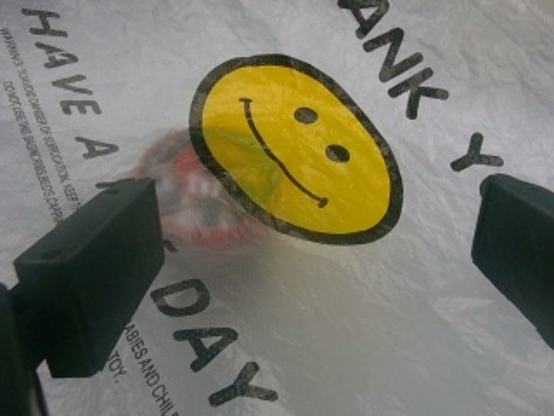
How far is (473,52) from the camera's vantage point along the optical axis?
20.0cm

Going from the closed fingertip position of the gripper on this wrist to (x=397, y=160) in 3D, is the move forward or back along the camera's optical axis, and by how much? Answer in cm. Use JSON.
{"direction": "forward", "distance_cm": 7.2}

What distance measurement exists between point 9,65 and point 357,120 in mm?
166

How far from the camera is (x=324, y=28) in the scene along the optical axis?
20.4 cm

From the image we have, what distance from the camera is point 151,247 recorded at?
9.9 centimetres

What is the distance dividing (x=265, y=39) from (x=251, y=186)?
86mm

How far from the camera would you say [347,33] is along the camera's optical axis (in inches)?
8.01

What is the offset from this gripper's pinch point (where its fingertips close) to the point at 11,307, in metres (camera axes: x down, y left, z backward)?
(0.014, 0.057, 0.050)

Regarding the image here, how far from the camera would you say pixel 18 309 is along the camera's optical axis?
66mm

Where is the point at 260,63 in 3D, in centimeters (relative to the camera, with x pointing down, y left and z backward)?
(-7.6, 0.8, -19.9)

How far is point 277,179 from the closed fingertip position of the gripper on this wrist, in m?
0.07

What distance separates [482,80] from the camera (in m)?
0.20

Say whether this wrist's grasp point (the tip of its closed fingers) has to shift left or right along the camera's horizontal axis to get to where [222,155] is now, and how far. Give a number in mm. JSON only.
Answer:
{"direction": "left", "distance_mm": 40}

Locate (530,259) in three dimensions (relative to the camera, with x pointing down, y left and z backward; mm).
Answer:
(11, -55, -79)

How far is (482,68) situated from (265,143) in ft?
0.41

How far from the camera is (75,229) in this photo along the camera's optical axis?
76 mm

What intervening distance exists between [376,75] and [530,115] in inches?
3.30

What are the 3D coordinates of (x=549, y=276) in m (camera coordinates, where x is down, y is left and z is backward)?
(0.014, -0.056, -0.074)

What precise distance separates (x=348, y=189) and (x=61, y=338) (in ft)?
0.44

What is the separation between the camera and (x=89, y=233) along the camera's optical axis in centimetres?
7.5

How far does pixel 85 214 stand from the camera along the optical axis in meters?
0.08

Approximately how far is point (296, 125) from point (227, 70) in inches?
1.86
